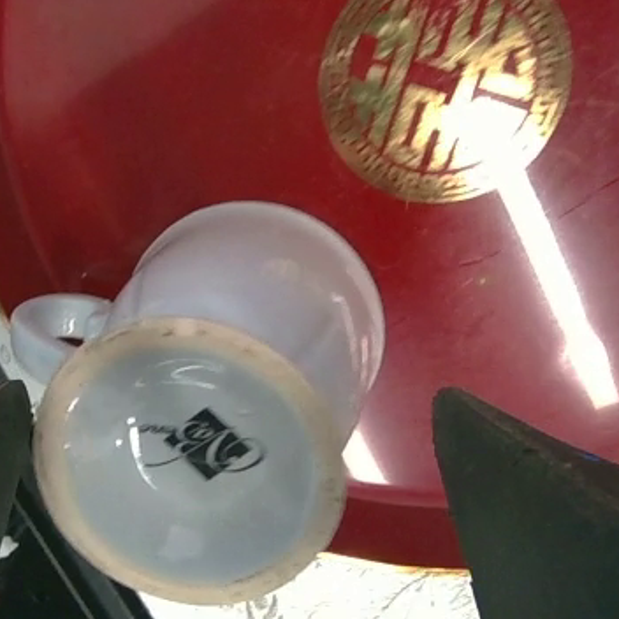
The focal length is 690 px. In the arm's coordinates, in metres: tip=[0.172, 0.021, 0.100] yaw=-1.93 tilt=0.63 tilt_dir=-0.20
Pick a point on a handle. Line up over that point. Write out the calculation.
Handle: at (50, 320)
Where the gripper would land: (227, 402)
Gap right in the image ≈ -0.060 m
Gap up in the image ≈ 0.002 m
Image right, in the arm's axes = (cos(yaw), sin(yaw)) = (cos(-1.93), sin(-1.93)) = (-0.352, -0.936)
Image up, in the arm's axes = (-sin(yaw), cos(yaw)) = (0.936, -0.352)
Move = gap right · image right + gap up · image up = -0.060 · (-0.352, -0.936) + 0.002 · (0.936, -0.352) = (0.023, 0.055) m
Target = tip + move = (0.172, 0.021) + (0.023, 0.055) = (0.195, 0.076) m
Length of the move = √(0.023² + 0.055²) = 0.060 m
Lined up already (within 0.02 m)? 0.060 ≥ 0.02, so no
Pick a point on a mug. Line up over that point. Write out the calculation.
Mug: at (199, 419)
Where the gripper would land: (227, 402)
Gap right in the image ≈ -0.005 m
Gap up in the image ≈ -0.003 m
Image right, in the arm's axes = (cos(yaw), sin(yaw)) = (cos(-1.93), sin(-1.93)) = (-0.352, -0.936)
Image up, in the arm's axes = (-sin(yaw), cos(yaw)) = (0.936, -0.352)
Move = gap right · image right + gap up · image up = -0.005 · (-0.352, -0.936) + (-0.003) · (0.936, -0.352) = (-0.001, 0.006) m
Target = tip + move = (0.172, 0.021) + (-0.001, 0.006) = (0.171, 0.027) m
Length of the move = √((-0.001)² + 0.006²) = 0.006 m
Lined up already (within 0.02 m)? 0.006 < 0.02, so yes
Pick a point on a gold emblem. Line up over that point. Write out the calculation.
Gold emblem: at (445, 80)
Where the gripper would land: (227, 402)
Gap right in the image ≈ 0.053 m
Gap up in the image ≈ 0.071 m
Image right, in the arm's axes = (cos(yaw), sin(yaw)) = (cos(-1.93), sin(-1.93)) = (-0.352, -0.936)
Image up, in the arm's axes = (-sin(yaw), cos(yaw)) = (0.936, -0.352)
Move = gap right · image right + gap up · image up = 0.053 · (-0.352, -0.936) + 0.071 · (0.936, -0.352) = (0.048, -0.075) m
Target = tip + move = (0.172, 0.021) + (0.048, -0.075) = (0.220, -0.054) m
Length of the move = √(0.048² + (-0.075)²) = 0.089 m
Lined up already (within 0.02 m)? 0.089 ≥ 0.02, so no
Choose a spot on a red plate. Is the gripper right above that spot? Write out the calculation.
Red plate: at (359, 58)
Where the gripper would land: (227, 402)
Gap right in the image ≈ 0.028 m
Gap up in the image ≈ 0.078 m
Image right, in the arm's axes = (cos(yaw), sin(yaw)) = (cos(-1.93), sin(-1.93)) = (-0.352, -0.936)
Image up, in the arm's axes = (-sin(yaw), cos(yaw)) = (0.936, -0.352)
Move = gap right · image right + gap up · image up = 0.028 · (-0.352, -0.936) + 0.078 · (0.936, -0.352) = (0.063, -0.054) m
Target = tip + move = (0.172, 0.021) + (0.063, -0.054) = (0.235, -0.033) m
Length of the move = √(0.063² + (-0.054)²) = 0.083 m
Lined up (within 0.02 m)? 0.083 ≥ 0.02, so no
